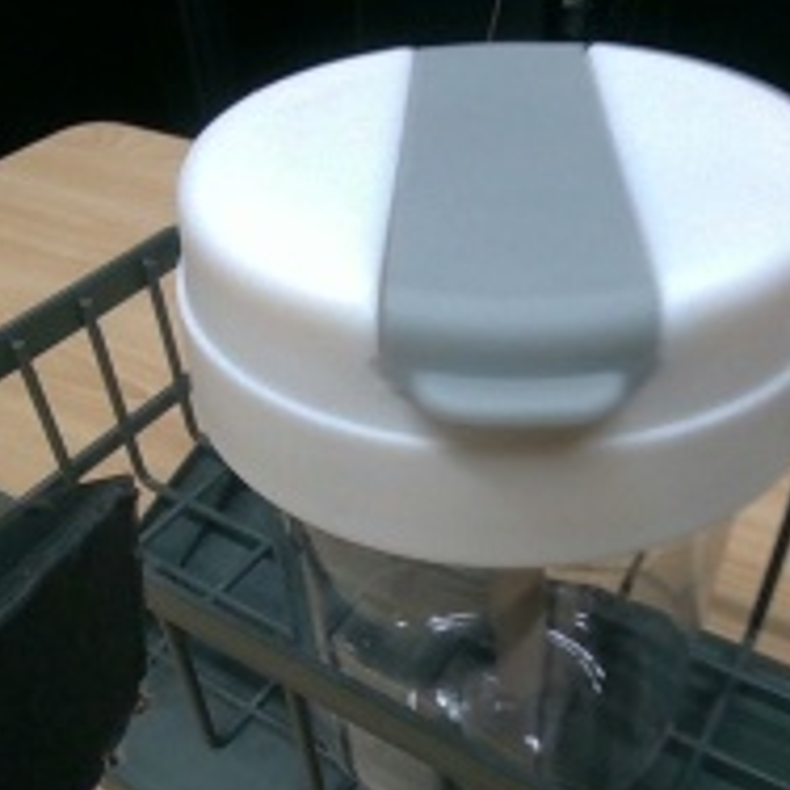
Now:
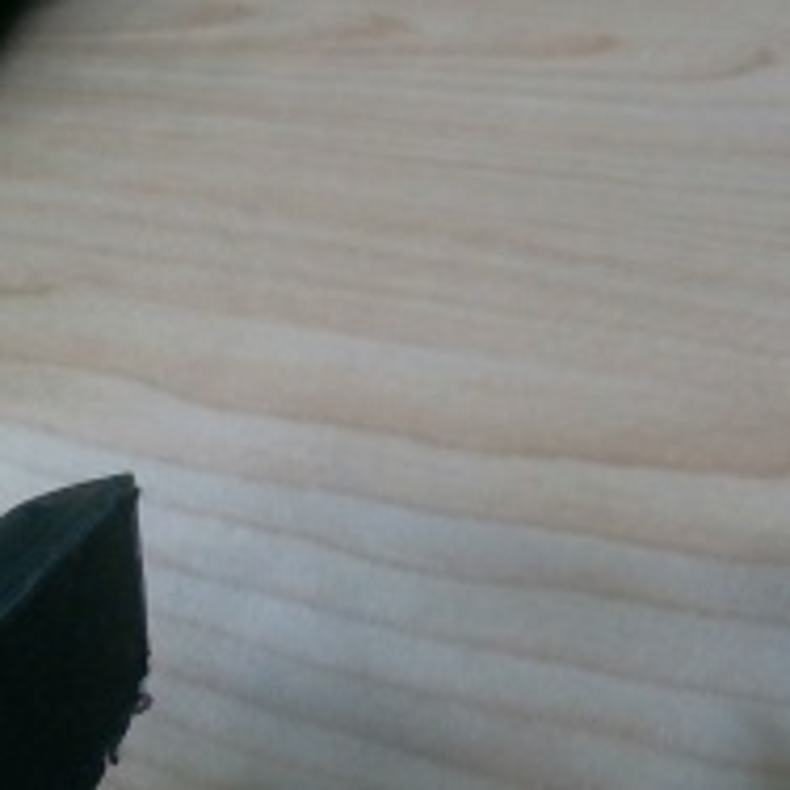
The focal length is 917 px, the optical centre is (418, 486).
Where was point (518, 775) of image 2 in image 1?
out of view
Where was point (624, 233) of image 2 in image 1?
out of view
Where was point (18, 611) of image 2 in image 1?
on the gripper
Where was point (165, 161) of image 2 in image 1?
out of view
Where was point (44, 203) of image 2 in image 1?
out of view
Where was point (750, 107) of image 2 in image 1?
out of view
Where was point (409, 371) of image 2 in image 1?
out of view
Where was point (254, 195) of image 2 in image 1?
out of view
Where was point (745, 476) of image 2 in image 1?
out of view
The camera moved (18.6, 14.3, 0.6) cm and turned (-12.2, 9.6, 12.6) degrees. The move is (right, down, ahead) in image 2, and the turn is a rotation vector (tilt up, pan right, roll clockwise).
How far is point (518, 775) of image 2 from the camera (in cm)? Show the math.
In image 1: out of view, so can't triangulate
Depth ≈ 11.0 cm
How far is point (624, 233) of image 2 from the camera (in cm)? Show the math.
In image 1: out of view, so can't triangulate
Depth ≈ 16.3 cm
